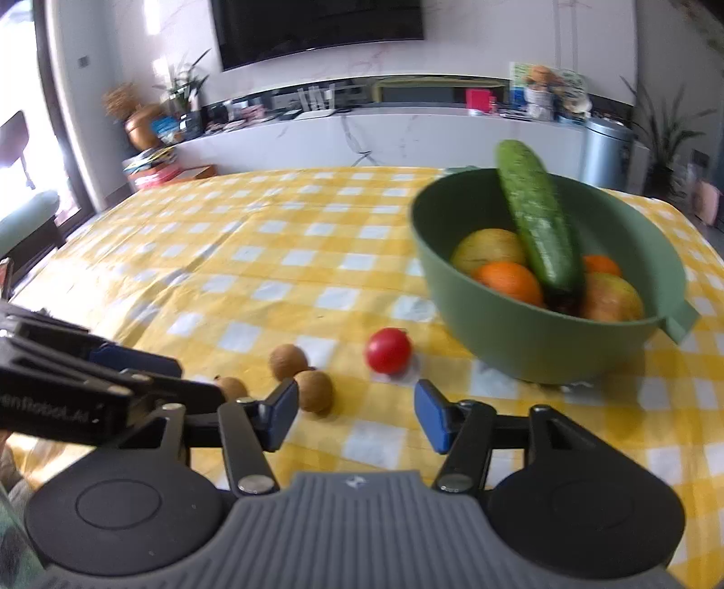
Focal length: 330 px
What's nearer the camera in this picture, the spot at (537, 78) or the spot at (308, 260)?
the spot at (308, 260)
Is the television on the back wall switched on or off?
The screen is dark, so it looks switched off.
The spot at (419, 112) is how far from the camera? Give it in meters.
around 1.45m
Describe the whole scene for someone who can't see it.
A black gripper with blue-tipped fingers is held over a table covered with a yellow and white checked cloth. On the cloth are a small red tomato, a few small round brown items and a green bowl holding a cucumber and some round orange and yellowish produce. Behind the table are a cluttered ledge, some plants, a metal bin and a dark screen on the wall.
How far from the camera would you say the red tomato at (388, 350) is? Give it in meters.
around 0.20m
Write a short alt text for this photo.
A robot gripper reaches over a yellow checked tablecloth towards small round items, beside a green bowl of produce.
